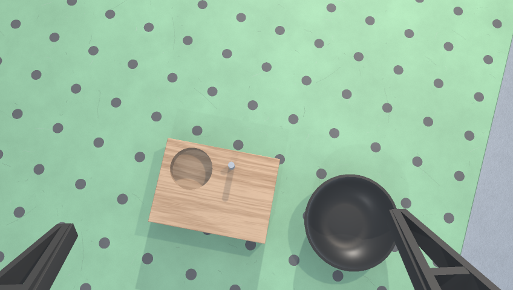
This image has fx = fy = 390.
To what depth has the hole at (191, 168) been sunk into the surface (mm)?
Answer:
15 millimetres
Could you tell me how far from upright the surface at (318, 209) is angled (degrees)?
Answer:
54°
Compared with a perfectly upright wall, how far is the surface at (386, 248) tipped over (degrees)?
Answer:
18°
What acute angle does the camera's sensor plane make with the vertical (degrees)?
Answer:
79°
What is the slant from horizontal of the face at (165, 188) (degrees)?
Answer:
0°
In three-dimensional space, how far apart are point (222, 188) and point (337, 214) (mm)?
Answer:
142 millimetres
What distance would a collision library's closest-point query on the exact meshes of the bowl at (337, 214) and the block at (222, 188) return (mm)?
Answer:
38 millimetres
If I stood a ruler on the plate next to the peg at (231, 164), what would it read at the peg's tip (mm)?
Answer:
16 millimetres
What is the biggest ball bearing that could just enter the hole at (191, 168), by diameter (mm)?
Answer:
48 millimetres
